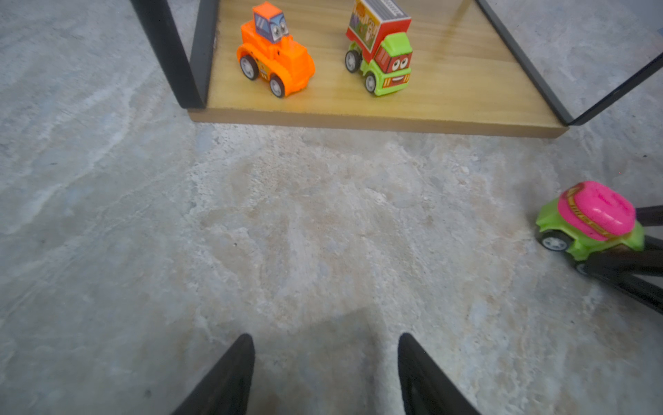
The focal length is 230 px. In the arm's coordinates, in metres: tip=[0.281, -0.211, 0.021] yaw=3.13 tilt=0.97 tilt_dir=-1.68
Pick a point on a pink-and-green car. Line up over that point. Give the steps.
Pink-and-green car: pixel (585, 222)
Going straight down, the gripper lands at: (320, 347)
Error right in the picture ≈ 0.142 m
Error up in the picture ≈ 0.056 m
Picture right, in the arm's axes = (cos(yaw), sin(yaw)) = (cos(3.13), sin(3.13)) = (-1.000, 0.012)
Picture up, in the arm's axes = (-sin(yaw), cos(yaw)) = (-0.012, -1.000)
Move = error right * picture right + error up * picture up = 0.142 * (-1.000, 0.012) + 0.056 * (-0.012, -1.000) = (-0.143, -0.054) m
Goal = tip + move = (0.281, -0.211) + (-0.143, -0.054) = (0.138, -0.265) m
Distance to move = sqrt((-0.143)^2 + (-0.054)^2) = 0.153 m
Already lined up (within 0.02 m)? 0.153 >= 0.02, so no
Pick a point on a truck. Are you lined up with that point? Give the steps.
Truck: pixel (378, 55)
Going straight down, the gripper lands at: (320, 347)
Error right in the picture ≈ 0.032 m
Error up in the picture ≈ 0.156 m
Picture right, in the arm's axes = (cos(yaw), sin(yaw)) = (cos(3.13), sin(3.13)) = (-1.000, 0.012)
Picture up, in the arm's axes = (-sin(yaw), cos(yaw)) = (-0.012, -1.000)
Move = error right * picture right + error up * picture up = 0.032 * (-1.000, 0.012) + 0.156 * (-0.012, -1.000) = (-0.034, -0.156) m
Goal = tip + move = (0.281, -0.211) + (-0.034, -0.156) = (0.247, -0.367) m
Distance to move = sqrt((-0.034)^2 + (-0.156)^2) = 0.160 m
Lined up (within 0.02 m)? 0.160 >= 0.02, so no
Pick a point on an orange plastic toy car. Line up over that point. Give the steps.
Orange plastic toy car: pixel (272, 56)
Going straight down, the gripper lands at: (320, 347)
Error right in the picture ≈ -0.034 m
Error up in the picture ≈ 0.142 m
Picture right, in the arm's axes = (cos(yaw), sin(yaw)) = (cos(3.13), sin(3.13)) = (-1.000, 0.012)
Picture up, in the arm's axes = (-sin(yaw), cos(yaw)) = (-0.012, -1.000)
Move = error right * picture right + error up * picture up = -0.034 * (-1.000, 0.012) + 0.142 * (-0.012, -1.000) = (0.032, -0.142) m
Goal = tip + move = (0.281, -0.211) + (0.032, -0.142) = (0.313, -0.353) m
Distance to move = sqrt(0.032^2 + (-0.142)^2) = 0.146 m
Already lined up (within 0.02 m)? 0.146 >= 0.02, so no
